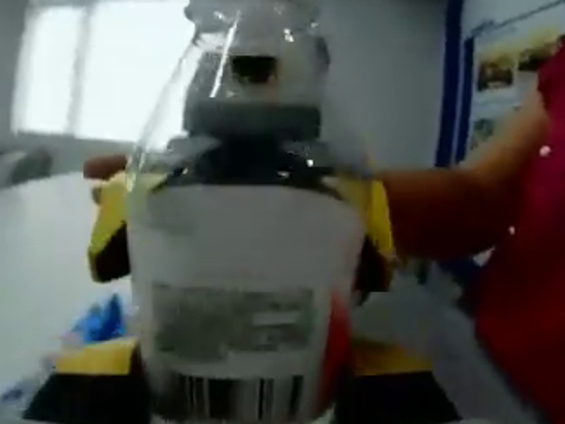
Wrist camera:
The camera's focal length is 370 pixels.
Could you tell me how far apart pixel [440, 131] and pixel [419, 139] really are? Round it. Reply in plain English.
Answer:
The segment joining pixel [440, 131] and pixel [419, 139] has a length of 0.2 m.
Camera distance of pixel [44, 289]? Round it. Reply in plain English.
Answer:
Along the camera's viewing axis, pixel [44, 289] is 0.6 m out.
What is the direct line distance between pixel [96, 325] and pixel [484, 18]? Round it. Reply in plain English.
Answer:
As the crow flies, pixel [96, 325] to pixel [484, 18] is 2.5 m.
